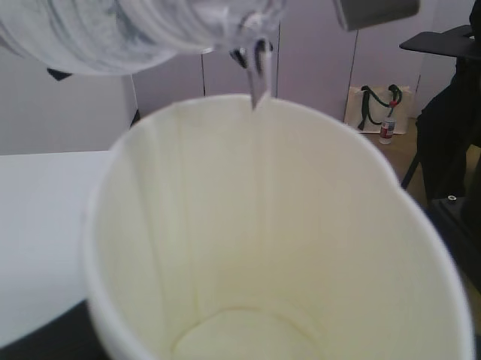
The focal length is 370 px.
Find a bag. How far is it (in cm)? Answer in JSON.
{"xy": [358, 120], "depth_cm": 205.5}
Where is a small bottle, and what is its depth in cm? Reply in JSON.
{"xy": [388, 125], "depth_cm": 195.1}
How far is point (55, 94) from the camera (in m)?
1.08
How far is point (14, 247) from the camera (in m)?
0.33
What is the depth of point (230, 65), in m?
1.95
